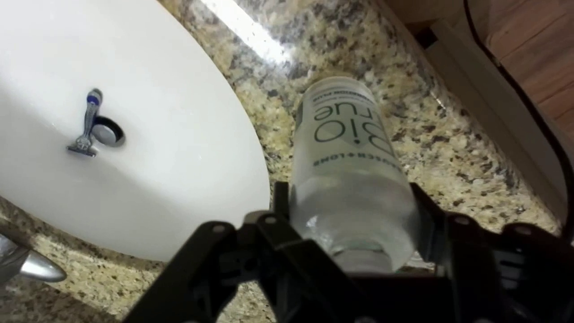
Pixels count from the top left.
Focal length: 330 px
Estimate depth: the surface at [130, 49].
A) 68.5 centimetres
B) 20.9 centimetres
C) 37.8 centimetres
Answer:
C)
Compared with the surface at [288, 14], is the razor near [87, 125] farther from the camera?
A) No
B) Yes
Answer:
B)
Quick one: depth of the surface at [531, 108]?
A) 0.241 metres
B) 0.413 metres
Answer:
B)
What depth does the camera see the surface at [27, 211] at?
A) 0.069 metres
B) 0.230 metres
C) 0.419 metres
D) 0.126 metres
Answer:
C)
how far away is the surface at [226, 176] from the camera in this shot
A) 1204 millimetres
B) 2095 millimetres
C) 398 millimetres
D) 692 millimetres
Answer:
C)
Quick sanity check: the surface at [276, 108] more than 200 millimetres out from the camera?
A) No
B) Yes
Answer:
B)
